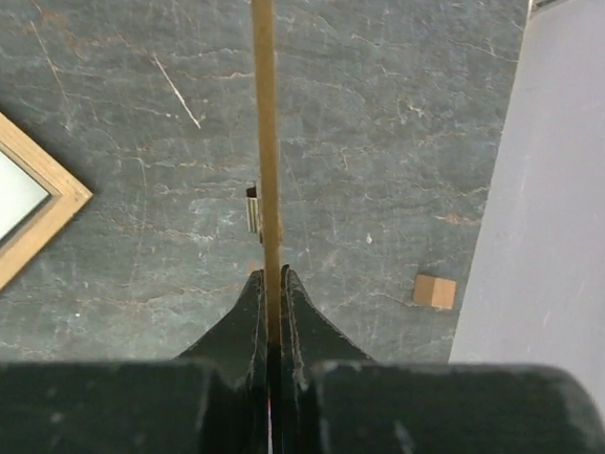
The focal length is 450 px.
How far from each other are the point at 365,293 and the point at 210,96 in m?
0.243

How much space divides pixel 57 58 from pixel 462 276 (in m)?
0.456

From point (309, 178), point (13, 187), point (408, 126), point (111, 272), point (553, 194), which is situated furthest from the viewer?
point (553, 194)

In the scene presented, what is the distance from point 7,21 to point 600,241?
553 millimetres

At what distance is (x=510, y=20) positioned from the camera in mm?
555

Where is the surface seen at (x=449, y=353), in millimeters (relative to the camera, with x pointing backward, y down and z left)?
(-521, 144, -166)

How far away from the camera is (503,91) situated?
0.552m

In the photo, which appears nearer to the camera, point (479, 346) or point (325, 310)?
point (325, 310)

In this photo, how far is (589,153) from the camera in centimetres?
49.6

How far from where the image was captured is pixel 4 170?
31.4cm

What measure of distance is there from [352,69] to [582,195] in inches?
10.88

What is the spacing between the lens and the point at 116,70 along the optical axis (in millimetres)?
351

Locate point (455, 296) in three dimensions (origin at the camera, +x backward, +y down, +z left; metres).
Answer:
(-0.524, 0.079, -0.173)

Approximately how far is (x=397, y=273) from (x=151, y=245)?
255 millimetres

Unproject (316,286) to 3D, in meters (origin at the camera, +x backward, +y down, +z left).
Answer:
(-0.439, 0.058, -0.013)

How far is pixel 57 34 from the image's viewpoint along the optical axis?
1.086 ft

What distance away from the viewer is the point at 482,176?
0.540m

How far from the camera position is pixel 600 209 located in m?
0.469

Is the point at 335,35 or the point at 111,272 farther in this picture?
the point at 335,35

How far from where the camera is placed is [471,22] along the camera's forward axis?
52.6cm

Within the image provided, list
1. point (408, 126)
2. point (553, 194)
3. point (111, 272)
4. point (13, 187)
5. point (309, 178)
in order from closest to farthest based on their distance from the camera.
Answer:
point (13, 187) < point (111, 272) < point (309, 178) < point (408, 126) < point (553, 194)

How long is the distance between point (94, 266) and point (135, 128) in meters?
0.115

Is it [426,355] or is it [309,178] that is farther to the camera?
[426,355]
